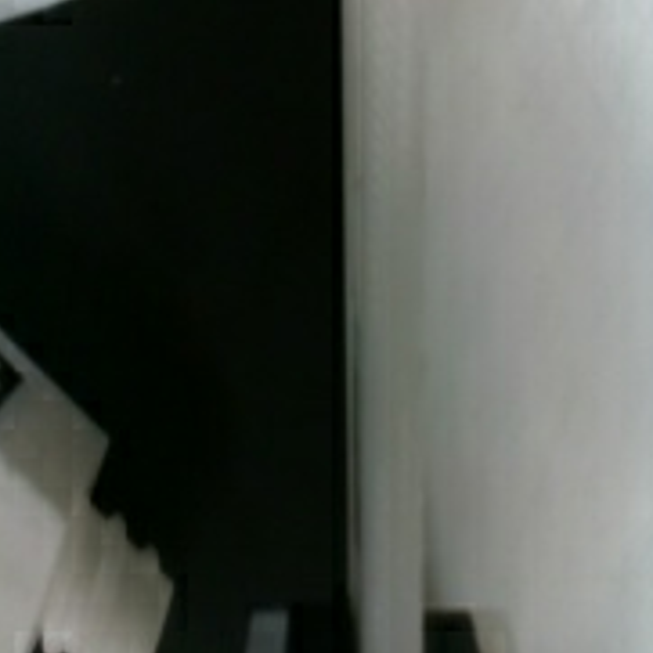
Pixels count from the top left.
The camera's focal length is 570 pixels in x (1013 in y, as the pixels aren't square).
In the real scene, point [48, 308] and point [70, 362] are separated by 0.9 cm, point to point.
The z-distance from the camera to point [12, 84] is 14.3 cm.
Point [232, 351] sits 15.4 cm from the camera.
The Euclidean distance from point [232, 351] to point [12, 84] measures 6.5 cm.
The depth of point [70, 362] is 15.3 cm.
The estimated distance from point [128, 514] to point [55, 597] is 2.7 cm.
The distance between the lens and point [128, 514] is 15.9 cm.
Point [48, 308] has a depth from the camera of 15.1 cm.
